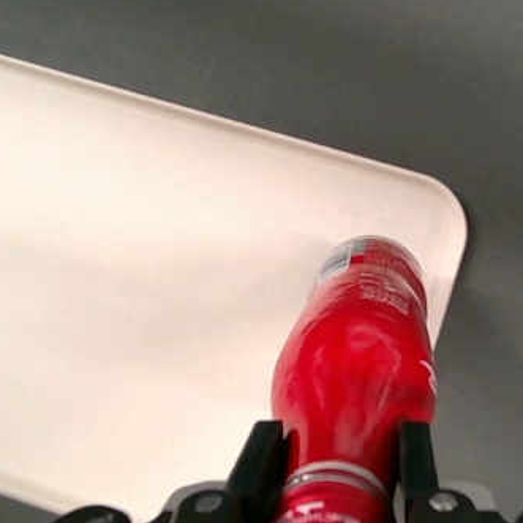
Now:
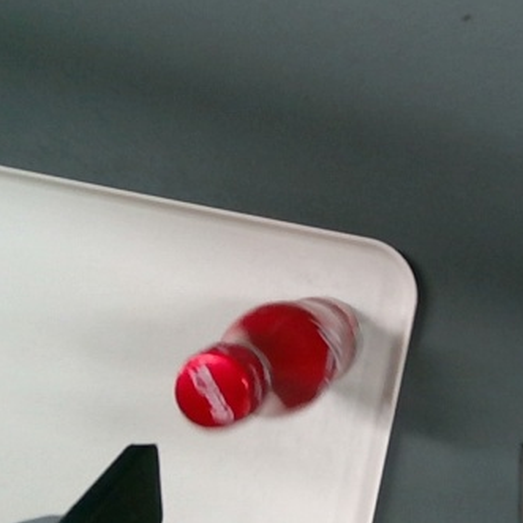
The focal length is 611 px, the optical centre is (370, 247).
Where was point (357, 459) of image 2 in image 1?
hidden
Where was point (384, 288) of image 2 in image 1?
[432, 226]
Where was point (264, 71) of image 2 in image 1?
out of view
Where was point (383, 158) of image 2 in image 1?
[442, 93]
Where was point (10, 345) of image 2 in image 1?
[40, 253]
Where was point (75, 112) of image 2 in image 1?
[120, 15]
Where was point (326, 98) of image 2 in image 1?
[388, 24]
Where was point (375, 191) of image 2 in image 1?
[431, 127]
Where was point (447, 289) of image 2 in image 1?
[497, 234]
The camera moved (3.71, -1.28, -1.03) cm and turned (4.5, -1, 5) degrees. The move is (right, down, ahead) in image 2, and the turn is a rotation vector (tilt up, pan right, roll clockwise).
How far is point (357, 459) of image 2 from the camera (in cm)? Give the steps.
In image 1: hidden, so can't triangulate
Depth by eye: about 39.0 cm
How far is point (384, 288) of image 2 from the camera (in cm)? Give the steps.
In image 1: (432, 226)
Lens distortion: small
Without the rotation = (432, 226) rotated by (-4.5, 1, -5) degrees = (443, 268)
Shift in x = 443 - 384 = 59 px
Pixels from centre = 443 - 370 = 73 px
Depth = (focal length * move right - pixels from centre * move ahead) / shift = (611 * 3.71 - 73 * (-1.03)) / 59 = (2266.81 - (-75.19)) / 59 = 2342 / 59 = 39.7 cm
